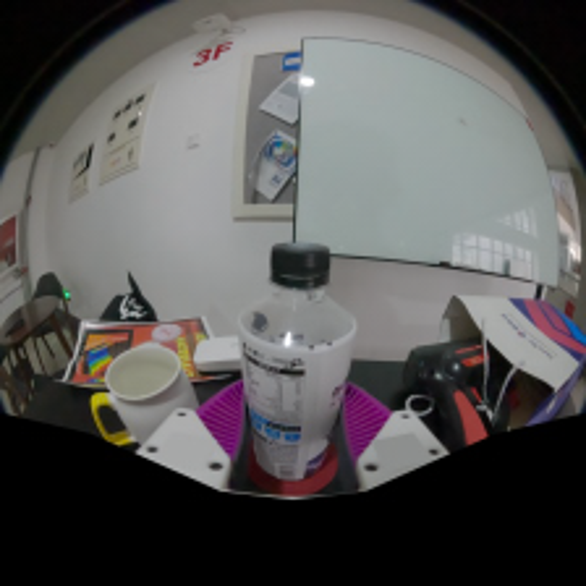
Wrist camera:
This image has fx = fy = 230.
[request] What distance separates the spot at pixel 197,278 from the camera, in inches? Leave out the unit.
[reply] 46.5
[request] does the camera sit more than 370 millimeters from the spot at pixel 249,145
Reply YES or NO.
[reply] YES.
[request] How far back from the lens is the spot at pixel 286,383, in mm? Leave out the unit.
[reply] 102
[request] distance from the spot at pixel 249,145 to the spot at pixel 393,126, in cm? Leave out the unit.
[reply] 68.7
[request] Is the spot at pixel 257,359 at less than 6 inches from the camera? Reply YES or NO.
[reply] YES.
